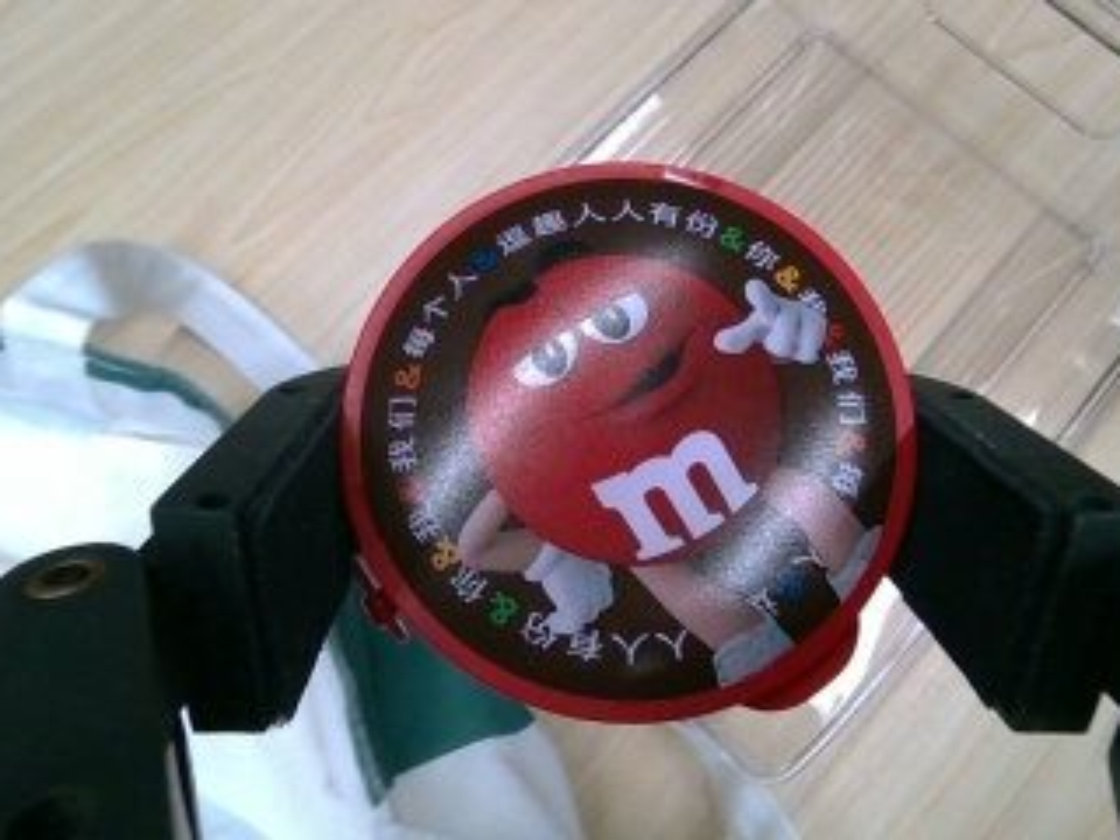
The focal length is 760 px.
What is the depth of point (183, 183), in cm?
30.6
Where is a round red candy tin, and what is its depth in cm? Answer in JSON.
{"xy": [600, 526], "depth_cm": 7.9}
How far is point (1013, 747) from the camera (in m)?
0.27
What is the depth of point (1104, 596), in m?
0.07
